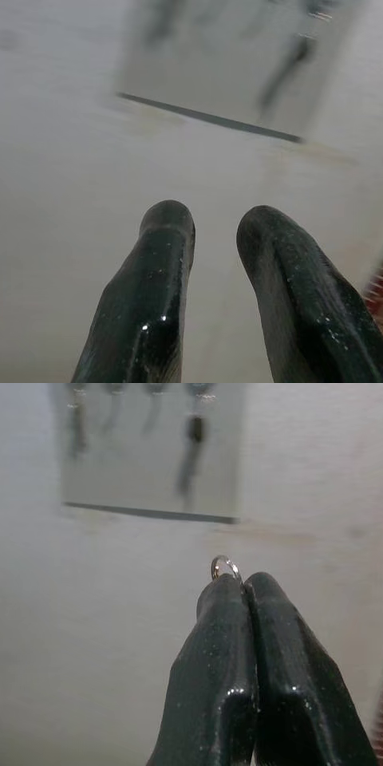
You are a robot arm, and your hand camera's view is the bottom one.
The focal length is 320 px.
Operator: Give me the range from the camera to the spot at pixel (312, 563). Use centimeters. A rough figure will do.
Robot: 42 cm
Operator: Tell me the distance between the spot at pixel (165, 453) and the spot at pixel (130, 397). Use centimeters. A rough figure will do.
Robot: 8 cm
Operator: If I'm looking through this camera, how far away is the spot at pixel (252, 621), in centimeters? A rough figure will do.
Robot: 7 cm
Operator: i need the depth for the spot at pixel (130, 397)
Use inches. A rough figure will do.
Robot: 16 in
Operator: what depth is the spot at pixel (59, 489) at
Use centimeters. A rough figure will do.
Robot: 50 cm
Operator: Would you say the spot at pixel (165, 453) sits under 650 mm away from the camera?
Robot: yes
